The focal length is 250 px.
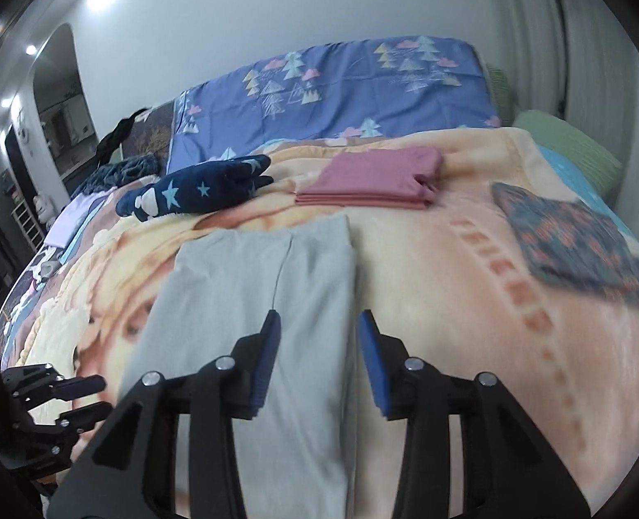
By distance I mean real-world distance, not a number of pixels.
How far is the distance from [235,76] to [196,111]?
9.95 inches

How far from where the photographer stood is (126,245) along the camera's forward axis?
402 mm

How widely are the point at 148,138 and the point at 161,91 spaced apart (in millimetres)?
304

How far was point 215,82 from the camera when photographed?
901 millimetres

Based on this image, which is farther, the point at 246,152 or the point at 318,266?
the point at 246,152

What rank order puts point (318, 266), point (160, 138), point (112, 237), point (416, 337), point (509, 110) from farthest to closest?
point (160, 138) > point (509, 110) > point (112, 237) > point (318, 266) > point (416, 337)

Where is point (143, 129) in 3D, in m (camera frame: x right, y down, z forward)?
(-0.980, -0.713, 1.005)

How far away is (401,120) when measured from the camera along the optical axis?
812 millimetres

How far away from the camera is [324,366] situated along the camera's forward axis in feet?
0.564

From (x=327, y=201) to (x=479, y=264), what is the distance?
22.0 centimetres

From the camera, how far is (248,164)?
461 mm

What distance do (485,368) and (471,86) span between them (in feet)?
3.558

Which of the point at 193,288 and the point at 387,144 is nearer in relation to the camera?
the point at 193,288

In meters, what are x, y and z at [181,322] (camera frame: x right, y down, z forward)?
(-0.140, 0.066, 0.225)

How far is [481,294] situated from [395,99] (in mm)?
916

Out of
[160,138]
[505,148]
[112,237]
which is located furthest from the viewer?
[160,138]

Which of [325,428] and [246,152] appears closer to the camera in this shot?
[325,428]

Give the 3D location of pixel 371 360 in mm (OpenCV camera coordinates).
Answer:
(20, 39, 91)

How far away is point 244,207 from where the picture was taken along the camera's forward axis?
1.328ft

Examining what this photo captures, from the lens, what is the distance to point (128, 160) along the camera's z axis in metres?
0.965

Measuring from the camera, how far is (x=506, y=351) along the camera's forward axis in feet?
0.446

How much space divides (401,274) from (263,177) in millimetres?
408

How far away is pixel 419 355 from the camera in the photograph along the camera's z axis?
6.38 inches
